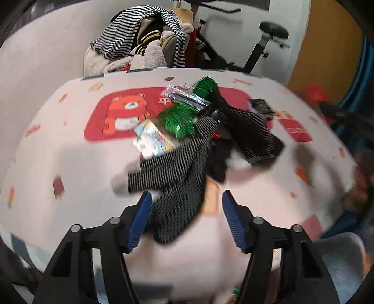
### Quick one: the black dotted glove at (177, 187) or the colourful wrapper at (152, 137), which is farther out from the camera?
The colourful wrapper is deeper.

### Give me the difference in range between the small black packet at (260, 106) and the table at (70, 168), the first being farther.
It's 3.9 in deeper.

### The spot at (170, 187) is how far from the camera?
Roughly 5.8 in.

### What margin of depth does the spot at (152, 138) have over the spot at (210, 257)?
3.5 in more distance.

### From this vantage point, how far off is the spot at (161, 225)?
Approximately 5.0 in.

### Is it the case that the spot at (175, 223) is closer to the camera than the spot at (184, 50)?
yes

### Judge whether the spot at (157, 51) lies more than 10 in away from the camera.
yes

